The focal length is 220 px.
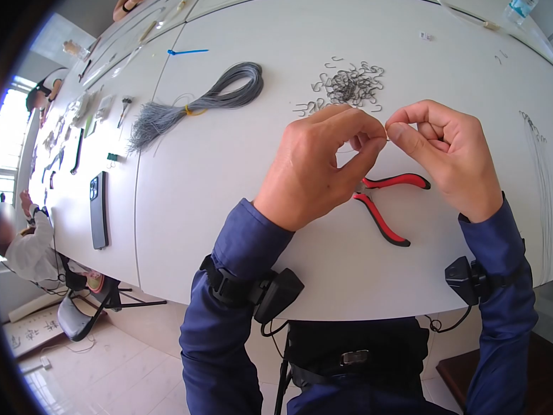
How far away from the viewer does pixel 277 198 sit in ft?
0.564

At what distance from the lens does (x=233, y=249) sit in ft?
0.628

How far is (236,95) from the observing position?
279mm

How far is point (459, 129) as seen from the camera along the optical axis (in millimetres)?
116

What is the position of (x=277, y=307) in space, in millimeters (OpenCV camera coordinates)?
(-2, 105, 215)

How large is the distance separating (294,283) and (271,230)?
6.8 centimetres

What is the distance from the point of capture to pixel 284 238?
0.199 metres

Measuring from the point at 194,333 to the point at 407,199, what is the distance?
28.8cm

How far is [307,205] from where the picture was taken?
0.168 metres

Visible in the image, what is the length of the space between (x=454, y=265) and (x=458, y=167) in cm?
12.0

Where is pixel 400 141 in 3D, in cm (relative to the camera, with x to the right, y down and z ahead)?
(10.1, -5.7, 15.4)

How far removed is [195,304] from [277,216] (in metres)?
0.142

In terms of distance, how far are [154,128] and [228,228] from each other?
261 millimetres

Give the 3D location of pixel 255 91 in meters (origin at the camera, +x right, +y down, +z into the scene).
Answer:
(-0.036, -0.162, 0.274)

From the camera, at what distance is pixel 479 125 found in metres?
0.106

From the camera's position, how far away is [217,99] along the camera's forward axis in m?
0.285

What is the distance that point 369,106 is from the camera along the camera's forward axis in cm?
23.9
